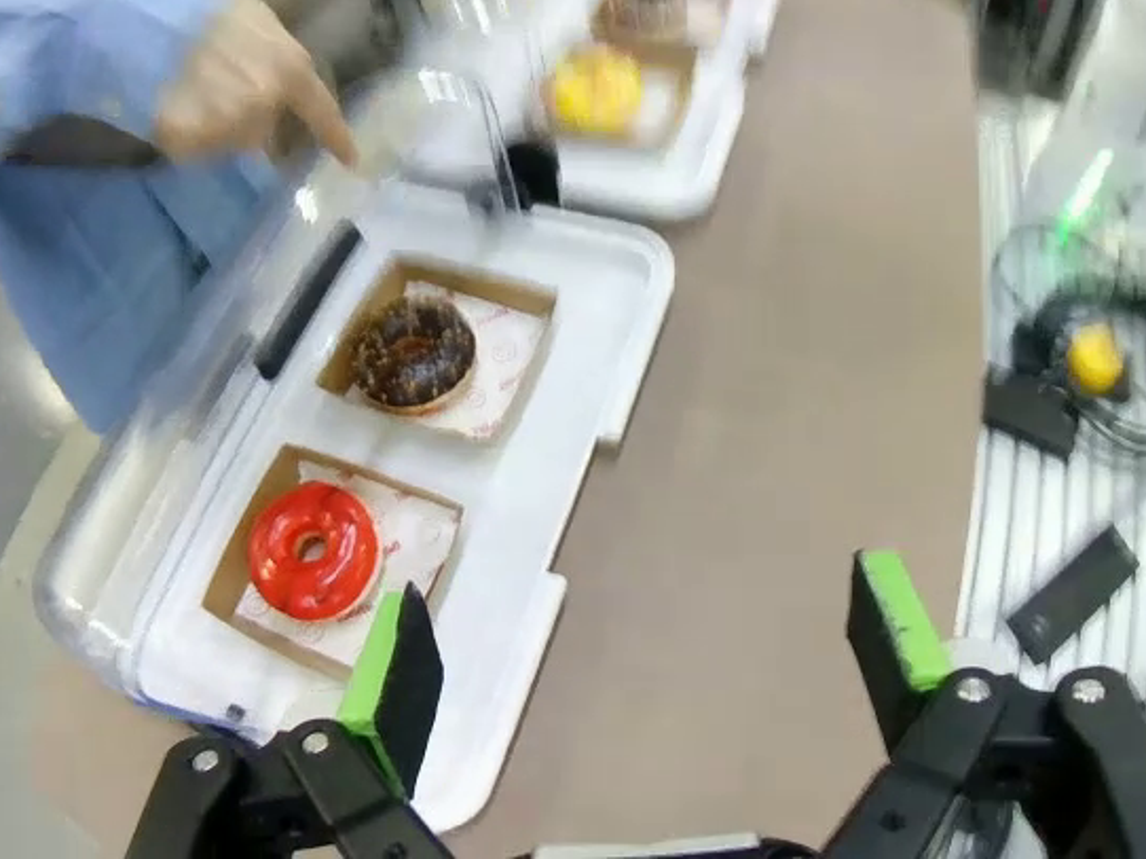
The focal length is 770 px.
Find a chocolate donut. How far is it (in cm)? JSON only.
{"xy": [413, 345], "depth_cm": 54.4}
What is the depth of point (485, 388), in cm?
55.1
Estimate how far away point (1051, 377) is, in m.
0.659
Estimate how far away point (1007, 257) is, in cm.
76.8
